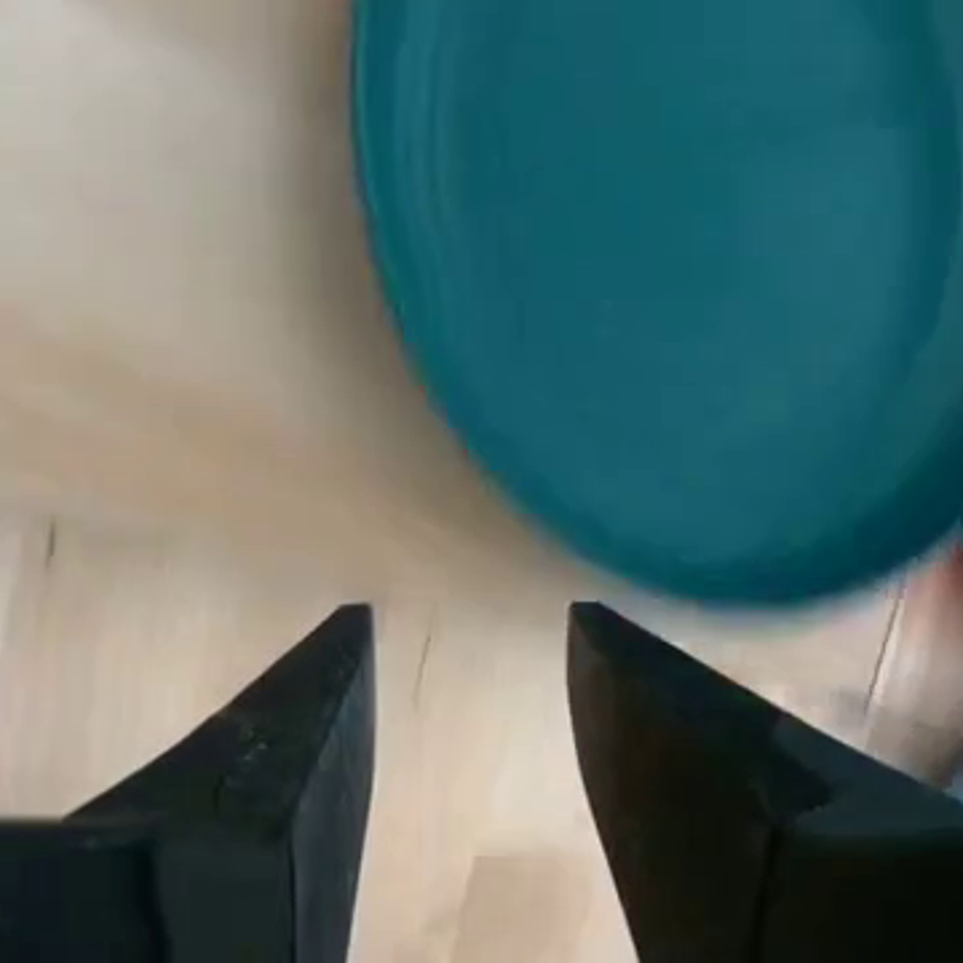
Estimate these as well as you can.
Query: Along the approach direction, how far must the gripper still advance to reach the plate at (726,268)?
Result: about 110 millimeters
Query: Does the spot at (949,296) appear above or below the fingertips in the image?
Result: above
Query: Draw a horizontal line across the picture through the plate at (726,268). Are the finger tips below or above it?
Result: below
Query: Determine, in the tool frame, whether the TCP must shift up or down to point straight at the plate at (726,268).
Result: up
